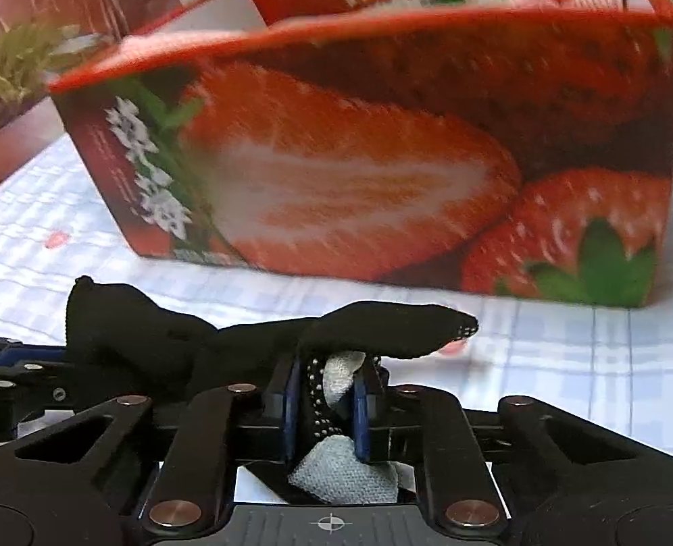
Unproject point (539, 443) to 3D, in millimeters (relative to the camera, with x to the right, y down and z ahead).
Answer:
(32, 27, 73)

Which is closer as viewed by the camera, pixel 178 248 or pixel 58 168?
pixel 178 248

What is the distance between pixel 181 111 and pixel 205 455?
0.182 meters

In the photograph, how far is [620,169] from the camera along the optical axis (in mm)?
155

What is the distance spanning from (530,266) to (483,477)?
0.153 meters

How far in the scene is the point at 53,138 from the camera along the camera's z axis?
625 millimetres

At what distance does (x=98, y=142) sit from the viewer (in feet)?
0.838

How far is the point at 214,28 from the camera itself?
35.4 centimetres

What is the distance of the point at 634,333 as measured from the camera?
0.609 feet

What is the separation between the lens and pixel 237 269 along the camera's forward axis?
286 millimetres

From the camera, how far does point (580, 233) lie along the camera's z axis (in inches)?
7.13

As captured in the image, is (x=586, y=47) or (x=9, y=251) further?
(x=9, y=251)

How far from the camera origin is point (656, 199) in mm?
157

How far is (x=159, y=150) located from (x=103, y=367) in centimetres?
11.3

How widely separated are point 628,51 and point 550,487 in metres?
0.130

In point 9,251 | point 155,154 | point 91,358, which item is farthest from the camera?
point 9,251

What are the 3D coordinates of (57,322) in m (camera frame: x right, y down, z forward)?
(-0.178, 0.033, 0.288)

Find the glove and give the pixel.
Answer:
(173, 343)
